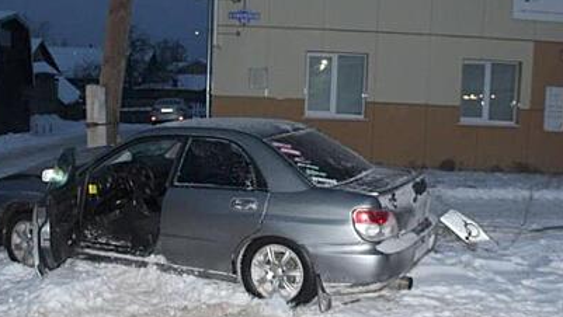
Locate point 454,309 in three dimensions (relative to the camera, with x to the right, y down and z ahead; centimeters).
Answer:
(137, 120, 608)

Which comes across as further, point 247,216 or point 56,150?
point 56,150

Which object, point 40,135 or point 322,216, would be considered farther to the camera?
point 40,135

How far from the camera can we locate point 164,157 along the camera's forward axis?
7.79 m

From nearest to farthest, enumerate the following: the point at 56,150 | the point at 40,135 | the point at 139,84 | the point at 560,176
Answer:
the point at 560,176 → the point at 56,150 → the point at 40,135 → the point at 139,84

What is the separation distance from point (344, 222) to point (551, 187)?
9.10 meters

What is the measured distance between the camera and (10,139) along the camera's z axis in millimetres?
28150

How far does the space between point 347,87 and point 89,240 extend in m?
10.00

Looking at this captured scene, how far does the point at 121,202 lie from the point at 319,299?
2.35m

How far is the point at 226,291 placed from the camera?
6.43m

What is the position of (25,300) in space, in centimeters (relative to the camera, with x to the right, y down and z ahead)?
(-203, 113, 620)

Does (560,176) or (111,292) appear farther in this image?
(560,176)

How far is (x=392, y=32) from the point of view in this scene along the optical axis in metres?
15.8

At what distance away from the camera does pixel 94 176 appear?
7.03 meters

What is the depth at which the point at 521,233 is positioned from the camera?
30.4 feet

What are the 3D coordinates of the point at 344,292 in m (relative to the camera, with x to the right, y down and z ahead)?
(0.49, 1.04, 5.99)

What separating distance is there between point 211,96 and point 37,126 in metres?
24.4

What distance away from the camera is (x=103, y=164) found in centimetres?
705

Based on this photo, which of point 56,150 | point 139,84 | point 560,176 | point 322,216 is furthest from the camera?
point 139,84

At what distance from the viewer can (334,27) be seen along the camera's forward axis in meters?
15.8

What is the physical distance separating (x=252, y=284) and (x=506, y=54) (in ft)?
37.5

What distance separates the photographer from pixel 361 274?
19.1ft

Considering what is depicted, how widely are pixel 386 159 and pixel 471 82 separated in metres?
2.47
